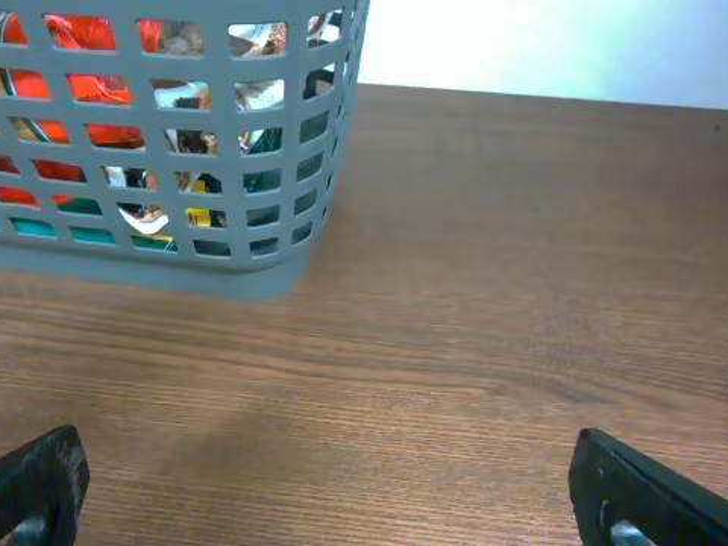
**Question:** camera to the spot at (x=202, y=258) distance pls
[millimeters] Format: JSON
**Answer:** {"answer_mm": 277}

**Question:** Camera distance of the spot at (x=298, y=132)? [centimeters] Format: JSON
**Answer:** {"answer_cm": 22}

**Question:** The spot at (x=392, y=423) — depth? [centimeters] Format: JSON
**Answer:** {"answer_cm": 26}

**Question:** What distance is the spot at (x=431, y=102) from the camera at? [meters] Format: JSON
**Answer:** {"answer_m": 0.56}

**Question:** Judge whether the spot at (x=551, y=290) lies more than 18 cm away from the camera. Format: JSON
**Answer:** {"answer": true}

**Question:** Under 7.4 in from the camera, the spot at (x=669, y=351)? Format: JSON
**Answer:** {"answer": false}

